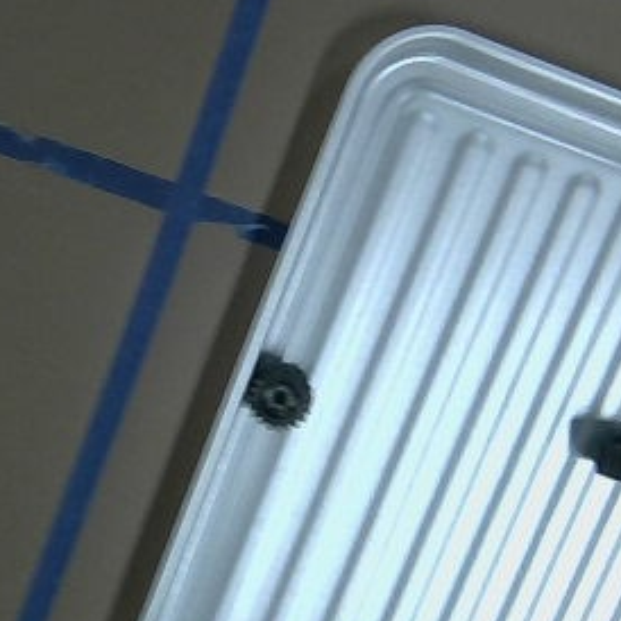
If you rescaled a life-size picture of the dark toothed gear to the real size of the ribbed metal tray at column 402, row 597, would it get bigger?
yes

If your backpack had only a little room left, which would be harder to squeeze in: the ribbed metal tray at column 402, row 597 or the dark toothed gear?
the ribbed metal tray

